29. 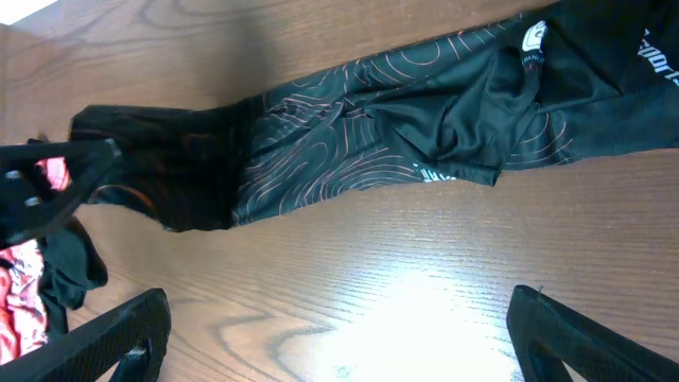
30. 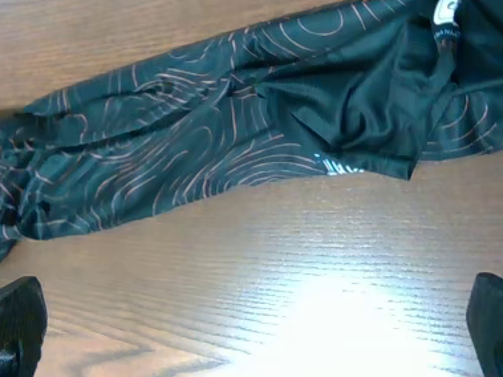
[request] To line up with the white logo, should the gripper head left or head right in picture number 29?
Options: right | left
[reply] right
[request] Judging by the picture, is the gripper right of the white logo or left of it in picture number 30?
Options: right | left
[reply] left
